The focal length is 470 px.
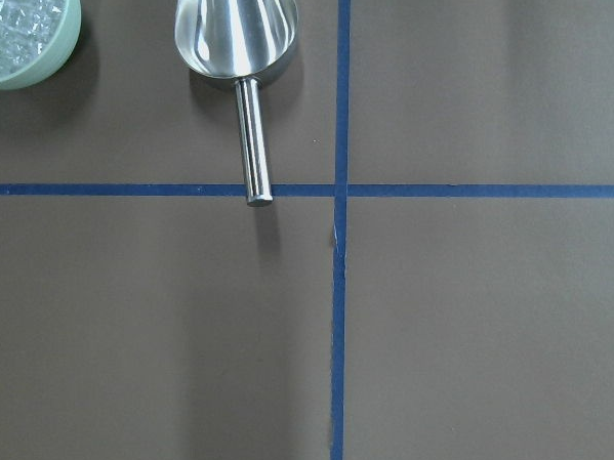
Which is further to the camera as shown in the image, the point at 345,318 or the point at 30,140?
the point at 30,140

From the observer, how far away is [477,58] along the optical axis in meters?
0.389

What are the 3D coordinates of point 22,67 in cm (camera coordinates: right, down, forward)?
(-22.7, -13.0, 37.6)

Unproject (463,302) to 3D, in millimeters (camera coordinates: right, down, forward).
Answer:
(124, 58, 375)

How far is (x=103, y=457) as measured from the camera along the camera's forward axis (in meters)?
0.387

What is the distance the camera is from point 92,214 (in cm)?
40.3

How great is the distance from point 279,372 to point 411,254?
143mm

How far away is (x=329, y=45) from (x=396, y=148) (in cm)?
10.3

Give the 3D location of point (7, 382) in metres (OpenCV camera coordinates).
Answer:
(-0.253, 0.129, 0.398)

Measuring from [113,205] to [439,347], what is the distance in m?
0.294

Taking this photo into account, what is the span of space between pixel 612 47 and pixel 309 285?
311 millimetres

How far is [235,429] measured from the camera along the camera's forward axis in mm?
381

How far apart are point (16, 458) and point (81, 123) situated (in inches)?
11.35

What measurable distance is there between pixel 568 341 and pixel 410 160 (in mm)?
187

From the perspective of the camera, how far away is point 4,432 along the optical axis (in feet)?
1.295

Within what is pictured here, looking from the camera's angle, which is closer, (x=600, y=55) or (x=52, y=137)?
(x=600, y=55)

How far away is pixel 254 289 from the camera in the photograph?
38.8 centimetres

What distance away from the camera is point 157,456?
384 millimetres

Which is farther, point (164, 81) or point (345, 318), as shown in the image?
point (164, 81)

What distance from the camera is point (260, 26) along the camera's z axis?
0.379 meters

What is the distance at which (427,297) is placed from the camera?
37.8 cm
